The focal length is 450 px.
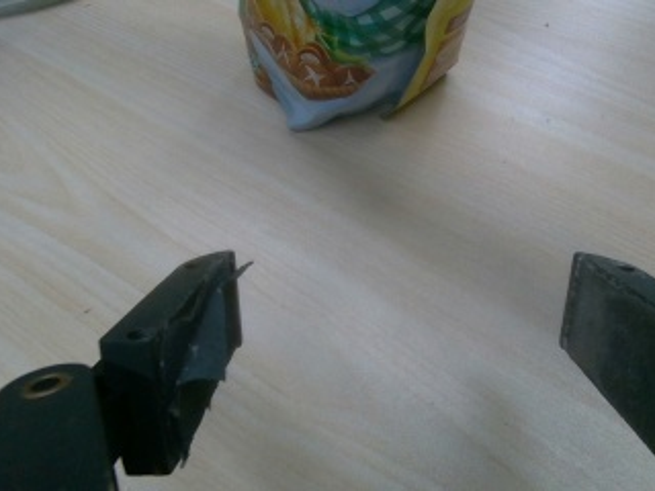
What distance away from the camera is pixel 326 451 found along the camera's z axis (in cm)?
11.9

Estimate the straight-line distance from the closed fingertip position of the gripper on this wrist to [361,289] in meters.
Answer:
0.033

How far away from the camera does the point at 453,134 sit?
174 mm

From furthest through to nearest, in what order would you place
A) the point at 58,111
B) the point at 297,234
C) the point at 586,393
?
1. the point at 58,111
2. the point at 297,234
3. the point at 586,393

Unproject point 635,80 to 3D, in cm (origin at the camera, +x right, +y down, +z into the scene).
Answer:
(13.2, -7.1, 18.0)

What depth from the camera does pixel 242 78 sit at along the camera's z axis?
202 mm

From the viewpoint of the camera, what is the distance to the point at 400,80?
0.525 ft

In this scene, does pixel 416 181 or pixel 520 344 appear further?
pixel 416 181

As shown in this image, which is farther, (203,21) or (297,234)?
(203,21)

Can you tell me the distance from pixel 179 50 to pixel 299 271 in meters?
0.138

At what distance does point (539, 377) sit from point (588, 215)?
6.3 cm

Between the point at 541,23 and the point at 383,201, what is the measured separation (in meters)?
0.132

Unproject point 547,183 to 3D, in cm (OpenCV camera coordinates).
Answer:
(8.1, -2.3, 15.7)

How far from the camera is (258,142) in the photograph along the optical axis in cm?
18.1

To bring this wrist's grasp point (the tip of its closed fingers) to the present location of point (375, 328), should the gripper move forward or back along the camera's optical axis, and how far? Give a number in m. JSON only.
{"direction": "forward", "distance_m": 0.024}

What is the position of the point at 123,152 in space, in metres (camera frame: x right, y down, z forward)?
(-0.081, -0.038, 0.185)

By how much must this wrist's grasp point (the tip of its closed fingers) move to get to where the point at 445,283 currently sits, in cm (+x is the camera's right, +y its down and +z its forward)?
(2.1, 0.6, 2.9)

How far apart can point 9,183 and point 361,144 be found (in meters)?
0.138

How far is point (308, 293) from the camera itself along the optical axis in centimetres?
14.4

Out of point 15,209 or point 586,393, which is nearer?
point 586,393

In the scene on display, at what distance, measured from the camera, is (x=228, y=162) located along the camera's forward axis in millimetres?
177

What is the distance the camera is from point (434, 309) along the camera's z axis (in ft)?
0.448

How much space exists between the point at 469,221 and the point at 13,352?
0.152 m

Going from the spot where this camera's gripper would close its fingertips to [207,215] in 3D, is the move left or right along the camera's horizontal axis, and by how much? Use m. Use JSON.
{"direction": "left", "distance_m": 0.060}

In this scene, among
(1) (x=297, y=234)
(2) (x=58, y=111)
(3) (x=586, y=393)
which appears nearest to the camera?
(3) (x=586, y=393)

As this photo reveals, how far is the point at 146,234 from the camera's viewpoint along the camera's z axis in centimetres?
16.3

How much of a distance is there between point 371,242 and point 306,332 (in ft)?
0.124
